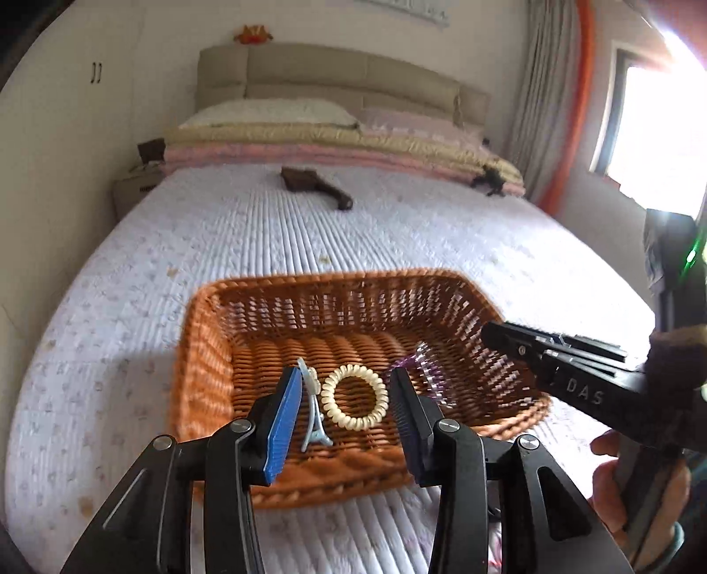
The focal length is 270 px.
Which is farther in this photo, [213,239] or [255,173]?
[255,173]

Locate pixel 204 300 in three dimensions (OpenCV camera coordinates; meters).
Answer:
(-0.121, -0.001, 0.208)

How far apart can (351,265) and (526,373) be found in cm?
27.2

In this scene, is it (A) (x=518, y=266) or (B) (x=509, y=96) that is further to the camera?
(B) (x=509, y=96)

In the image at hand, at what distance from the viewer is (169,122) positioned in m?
1.13

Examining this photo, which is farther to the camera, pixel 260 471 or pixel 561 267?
pixel 561 267

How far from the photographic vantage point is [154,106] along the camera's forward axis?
101.8 cm

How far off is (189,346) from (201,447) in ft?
0.40

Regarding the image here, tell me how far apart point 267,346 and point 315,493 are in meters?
0.15

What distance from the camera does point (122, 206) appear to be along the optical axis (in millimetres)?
1079

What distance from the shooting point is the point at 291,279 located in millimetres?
244

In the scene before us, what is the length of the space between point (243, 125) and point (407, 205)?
67.4cm

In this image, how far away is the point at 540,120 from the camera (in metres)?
1.30

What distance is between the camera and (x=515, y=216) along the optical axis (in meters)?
0.86

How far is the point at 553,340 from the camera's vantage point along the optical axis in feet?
0.47

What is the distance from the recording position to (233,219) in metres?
0.47

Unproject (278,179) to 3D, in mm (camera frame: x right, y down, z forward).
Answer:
(-195, -343, 692)

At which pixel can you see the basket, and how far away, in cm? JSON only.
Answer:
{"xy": [309, 283], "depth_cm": 24.7}
